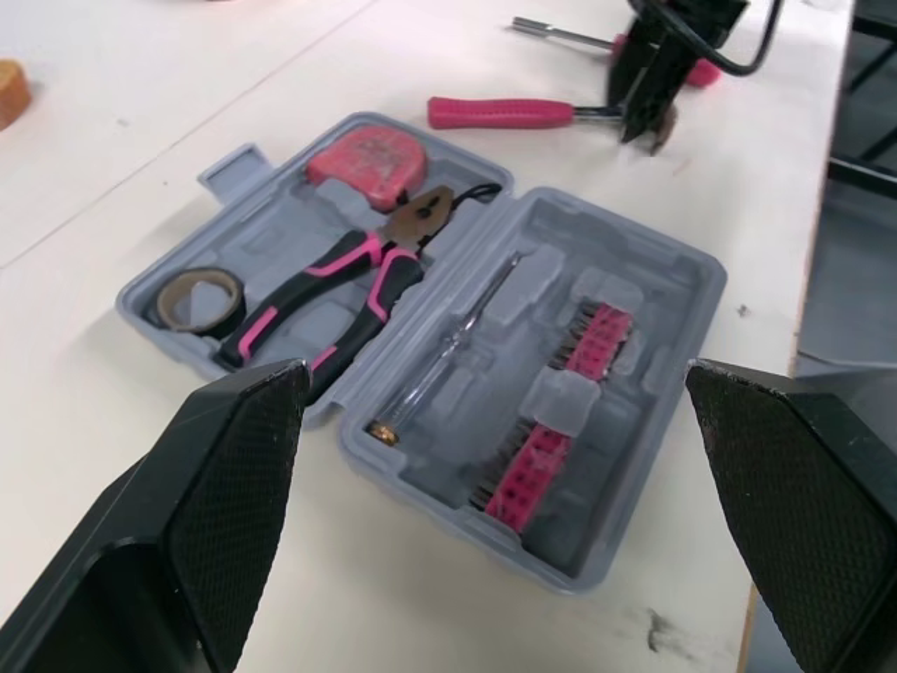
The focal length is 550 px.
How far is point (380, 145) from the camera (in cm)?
32.8
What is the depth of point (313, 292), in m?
0.272
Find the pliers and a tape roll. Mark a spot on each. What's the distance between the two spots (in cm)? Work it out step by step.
Pliers: pixel (390, 248), depth ≈ 29.1 cm
Tape roll: pixel (175, 290), depth ≈ 27.0 cm
Difference in the image plane ≈ 10.6 cm
Depth difference = 29.1 − 27.0 = 2.1 cm
Distance = √(difference in the image plane² + depth difference²) = √(10.6² + 2.1²) = 10.8 cm
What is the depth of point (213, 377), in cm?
24.0
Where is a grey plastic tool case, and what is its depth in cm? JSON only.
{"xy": [275, 223], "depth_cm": 30.1}
